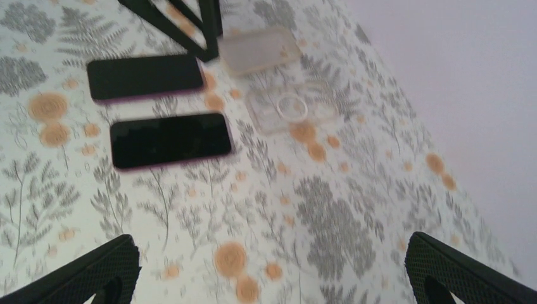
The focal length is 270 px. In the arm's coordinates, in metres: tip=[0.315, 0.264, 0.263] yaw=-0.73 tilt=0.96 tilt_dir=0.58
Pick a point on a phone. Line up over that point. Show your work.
Phone: pixel (140, 77)
Where the gripper would land: (200, 279)
Gap right in the image ≈ -0.115 m
Gap up in the image ≈ 0.253 m
Image right, in the arm's axes = (cos(yaw), sin(yaw)) = (cos(-0.73), sin(-0.73)) = (0.745, -0.667)
Image up, in the arm's axes = (-sin(yaw), cos(yaw)) = (0.667, 0.745)
Move = gap right * image right + gap up * image up = -0.115 * (0.745, -0.667) + 0.253 * (0.667, 0.745) = (0.083, 0.265) m
New position = tip + move = (0.315, 0.264) + (0.083, 0.265) = (0.398, 0.529) m
Length of the move = sqrt(0.083^2 + 0.265^2) = 0.278 m
Lined up already (within 0.02 m)? 0.278 >= 0.02, so no
